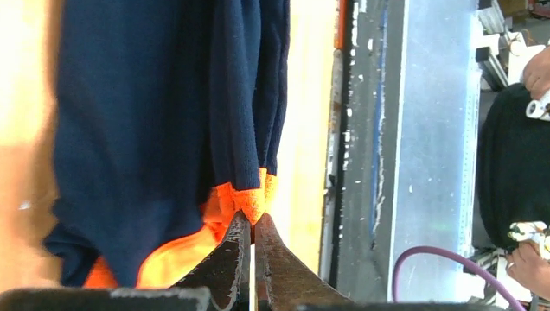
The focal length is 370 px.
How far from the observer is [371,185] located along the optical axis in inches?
16.07

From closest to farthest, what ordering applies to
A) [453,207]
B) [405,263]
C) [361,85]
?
[361,85], [405,263], [453,207]

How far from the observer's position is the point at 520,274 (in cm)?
78.0

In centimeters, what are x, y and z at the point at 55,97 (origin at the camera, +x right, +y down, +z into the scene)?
(-9.5, -2.5, 15.8)

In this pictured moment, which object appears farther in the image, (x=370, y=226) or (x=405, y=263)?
(x=405, y=263)

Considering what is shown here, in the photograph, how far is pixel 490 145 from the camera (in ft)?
2.876

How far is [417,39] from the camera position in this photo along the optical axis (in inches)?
20.02

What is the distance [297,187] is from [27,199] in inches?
7.68

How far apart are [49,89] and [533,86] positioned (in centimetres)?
94.1

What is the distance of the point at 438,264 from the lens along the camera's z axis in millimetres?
615

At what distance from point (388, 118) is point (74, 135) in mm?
352

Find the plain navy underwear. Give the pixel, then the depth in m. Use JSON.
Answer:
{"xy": [143, 96], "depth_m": 0.186}

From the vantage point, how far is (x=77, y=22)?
0.530ft

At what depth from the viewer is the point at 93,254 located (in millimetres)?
165

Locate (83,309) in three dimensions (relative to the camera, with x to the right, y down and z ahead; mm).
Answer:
(-17, 14, 32)

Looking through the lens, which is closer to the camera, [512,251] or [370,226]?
[370,226]

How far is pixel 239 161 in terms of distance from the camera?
0.153 m

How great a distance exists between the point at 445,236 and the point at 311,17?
48.5 cm
